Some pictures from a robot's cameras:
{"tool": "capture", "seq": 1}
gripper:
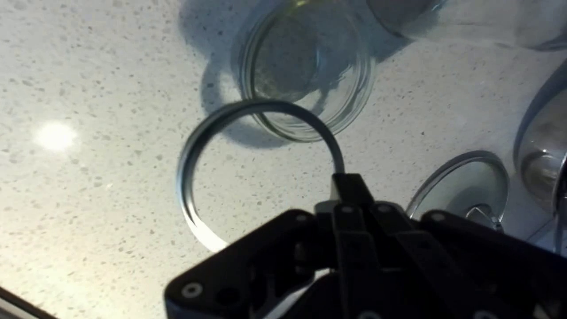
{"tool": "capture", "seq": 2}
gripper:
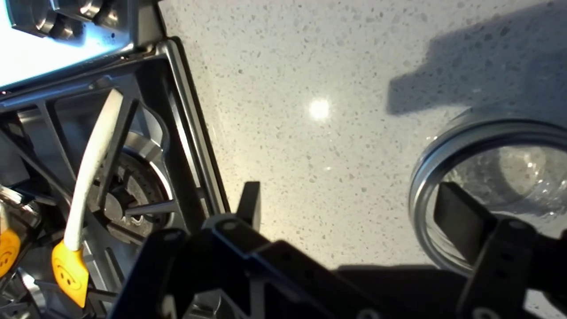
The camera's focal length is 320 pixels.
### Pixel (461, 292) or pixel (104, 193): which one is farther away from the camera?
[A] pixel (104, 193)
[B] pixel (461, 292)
[A] pixel (104, 193)

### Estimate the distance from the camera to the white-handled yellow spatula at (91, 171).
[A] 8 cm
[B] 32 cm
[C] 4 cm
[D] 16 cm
[B] 32 cm

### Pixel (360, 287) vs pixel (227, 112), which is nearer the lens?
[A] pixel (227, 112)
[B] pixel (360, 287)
[B] pixel (360, 287)

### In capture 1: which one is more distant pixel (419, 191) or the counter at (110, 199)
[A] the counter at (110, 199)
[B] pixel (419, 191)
[B] pixel (419, 191)

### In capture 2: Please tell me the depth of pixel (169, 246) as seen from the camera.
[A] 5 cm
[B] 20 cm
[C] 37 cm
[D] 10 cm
[D] 10 cm

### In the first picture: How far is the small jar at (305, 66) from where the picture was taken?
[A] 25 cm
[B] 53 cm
[A] 25 cm

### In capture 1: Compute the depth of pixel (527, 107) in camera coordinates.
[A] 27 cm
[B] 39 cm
[B] 39 cm

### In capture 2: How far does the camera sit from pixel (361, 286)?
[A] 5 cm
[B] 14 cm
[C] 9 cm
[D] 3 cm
[C] 9 cm

